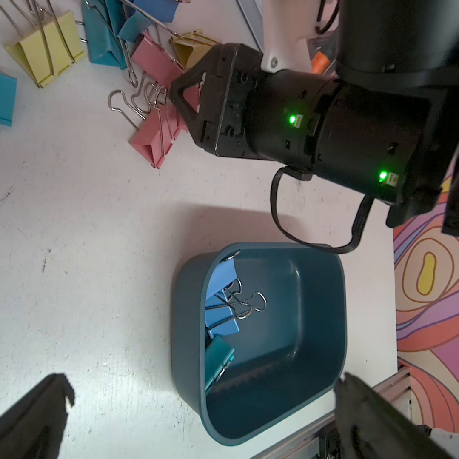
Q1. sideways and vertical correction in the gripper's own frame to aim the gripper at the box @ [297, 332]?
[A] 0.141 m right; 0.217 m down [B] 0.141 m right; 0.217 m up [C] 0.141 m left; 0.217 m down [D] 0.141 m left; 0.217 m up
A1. [A] 0.141 m right; 0.217 m down

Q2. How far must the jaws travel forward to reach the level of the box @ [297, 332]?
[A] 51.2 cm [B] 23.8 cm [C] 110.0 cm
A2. [B] 23.8 cm

